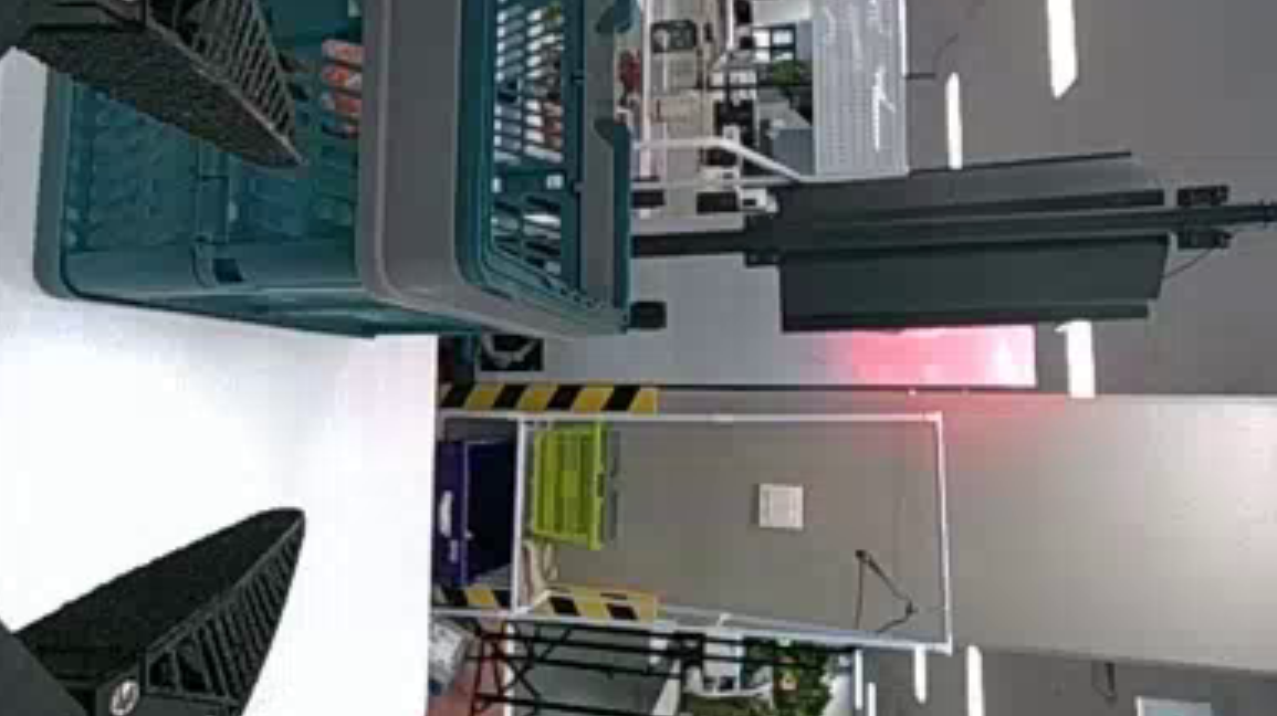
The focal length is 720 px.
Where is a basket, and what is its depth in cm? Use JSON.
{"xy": [323, 246], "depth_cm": 32.0}
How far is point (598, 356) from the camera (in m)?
2.392
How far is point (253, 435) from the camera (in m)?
0.513
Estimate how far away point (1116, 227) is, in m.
1.321
